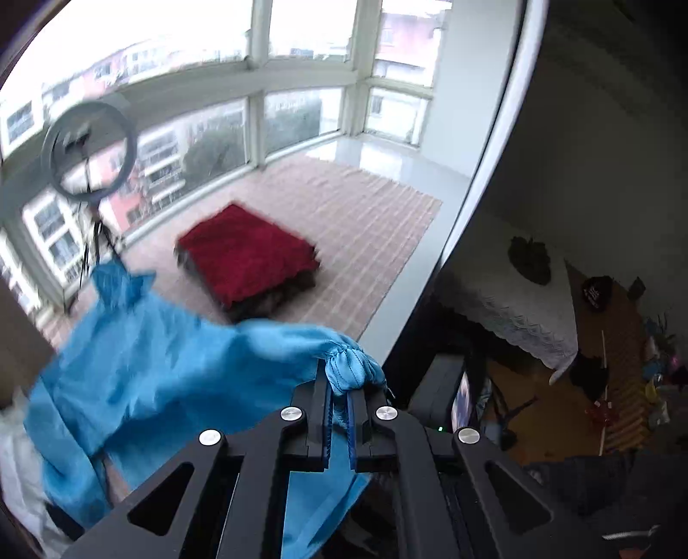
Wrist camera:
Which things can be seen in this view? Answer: Gripper, blue garment, ring light, tripod, dark red cloth, windows, white lace-edged cloth
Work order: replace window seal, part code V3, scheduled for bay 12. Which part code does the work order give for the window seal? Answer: V3
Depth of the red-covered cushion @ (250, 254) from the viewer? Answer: 493 mm
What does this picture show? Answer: A black gripper holds up a bright blue garment in a room beside a windowed sunroom with a dark red cloth-covered pile on its floor.
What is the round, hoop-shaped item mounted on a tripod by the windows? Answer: A ring light
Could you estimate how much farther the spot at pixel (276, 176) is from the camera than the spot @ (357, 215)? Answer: 132 mm
